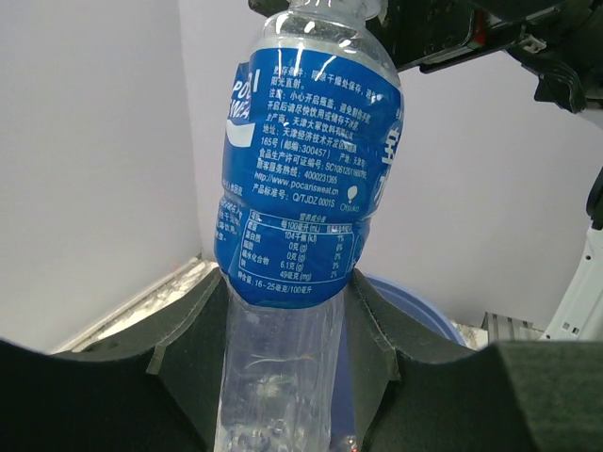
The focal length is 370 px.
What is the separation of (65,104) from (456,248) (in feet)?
2.56

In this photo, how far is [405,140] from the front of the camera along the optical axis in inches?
28.58

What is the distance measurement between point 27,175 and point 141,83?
29.4cm

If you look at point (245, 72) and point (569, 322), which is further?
point (569, 322)

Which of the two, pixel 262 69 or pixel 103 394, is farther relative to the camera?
pixel 262 69

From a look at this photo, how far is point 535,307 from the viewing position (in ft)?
2.49

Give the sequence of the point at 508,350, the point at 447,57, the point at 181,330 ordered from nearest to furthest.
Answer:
the point at 508,350 < the point at 181,330 < the point at 447,57

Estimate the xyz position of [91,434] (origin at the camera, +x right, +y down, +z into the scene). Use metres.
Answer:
(-0.032, 0.031, 0.055)

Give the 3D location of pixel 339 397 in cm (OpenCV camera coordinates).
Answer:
(4.3, 20.7, 45.5)

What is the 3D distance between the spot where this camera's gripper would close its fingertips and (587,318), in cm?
44.6

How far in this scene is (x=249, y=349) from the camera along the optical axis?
126mm

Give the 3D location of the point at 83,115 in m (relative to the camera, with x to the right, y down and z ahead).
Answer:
(-0.394, -0.205, 0.651)

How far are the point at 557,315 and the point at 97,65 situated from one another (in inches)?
32.40

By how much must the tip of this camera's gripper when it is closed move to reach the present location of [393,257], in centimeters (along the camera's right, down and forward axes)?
(20.7, 4.2, 68.5)

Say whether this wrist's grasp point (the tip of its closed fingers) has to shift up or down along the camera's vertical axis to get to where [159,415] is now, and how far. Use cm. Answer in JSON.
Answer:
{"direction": "down", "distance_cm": 1.7}

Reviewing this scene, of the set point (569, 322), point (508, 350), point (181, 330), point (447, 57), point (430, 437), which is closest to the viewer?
point (508, 350)

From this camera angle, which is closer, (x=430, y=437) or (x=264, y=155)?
(x=430, y=437)

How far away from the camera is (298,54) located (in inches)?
3.78

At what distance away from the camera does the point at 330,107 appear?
97mm

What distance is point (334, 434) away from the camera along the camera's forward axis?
1.520 ft

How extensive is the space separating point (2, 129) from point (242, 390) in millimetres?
627

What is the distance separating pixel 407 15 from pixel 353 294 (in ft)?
0.45

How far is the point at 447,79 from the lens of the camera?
65.3 cm

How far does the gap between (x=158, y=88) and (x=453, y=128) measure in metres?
0.62

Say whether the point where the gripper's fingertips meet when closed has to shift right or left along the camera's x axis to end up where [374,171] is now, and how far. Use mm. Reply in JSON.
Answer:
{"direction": "right", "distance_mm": 28}

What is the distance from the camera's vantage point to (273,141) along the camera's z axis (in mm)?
99

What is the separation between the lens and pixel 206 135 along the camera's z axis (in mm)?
907
